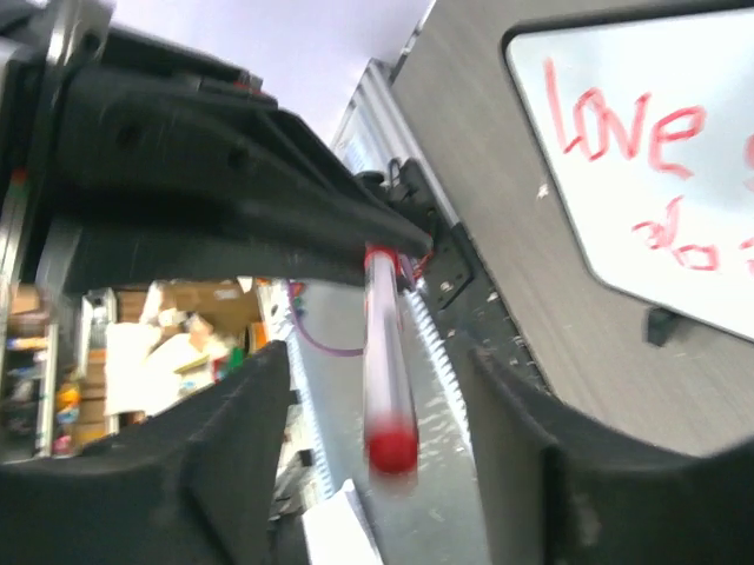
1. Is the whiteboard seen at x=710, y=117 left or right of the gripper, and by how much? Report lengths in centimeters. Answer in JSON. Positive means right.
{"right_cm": 14.4}
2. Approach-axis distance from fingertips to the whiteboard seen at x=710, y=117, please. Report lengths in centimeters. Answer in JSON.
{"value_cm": 11.5}
